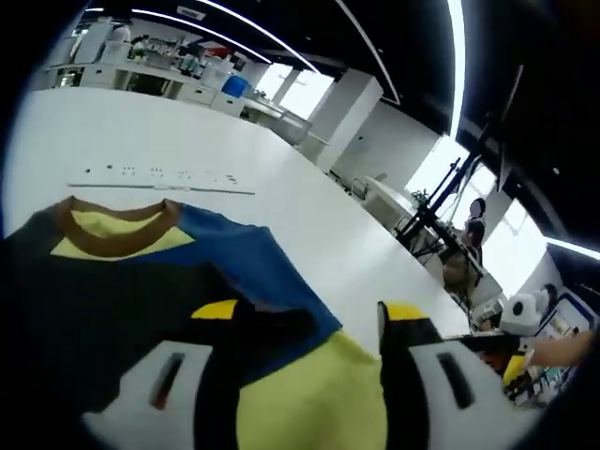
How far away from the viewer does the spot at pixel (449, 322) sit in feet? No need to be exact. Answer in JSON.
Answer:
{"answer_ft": 1}
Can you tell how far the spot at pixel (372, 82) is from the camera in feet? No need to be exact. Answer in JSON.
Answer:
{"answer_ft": 11}
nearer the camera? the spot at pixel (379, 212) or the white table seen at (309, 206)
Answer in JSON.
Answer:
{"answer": "white table seen at (309, 206)"}
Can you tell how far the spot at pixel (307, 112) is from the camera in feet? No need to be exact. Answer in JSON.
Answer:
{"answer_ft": 16}
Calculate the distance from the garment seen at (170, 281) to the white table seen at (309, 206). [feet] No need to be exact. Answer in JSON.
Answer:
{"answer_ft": 1}
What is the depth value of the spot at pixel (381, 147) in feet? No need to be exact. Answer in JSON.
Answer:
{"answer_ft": 15}
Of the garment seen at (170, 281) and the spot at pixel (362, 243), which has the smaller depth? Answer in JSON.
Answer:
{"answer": "garment seen at (170, 281)"}
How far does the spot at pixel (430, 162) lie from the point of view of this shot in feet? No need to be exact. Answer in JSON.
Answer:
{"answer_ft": 13}
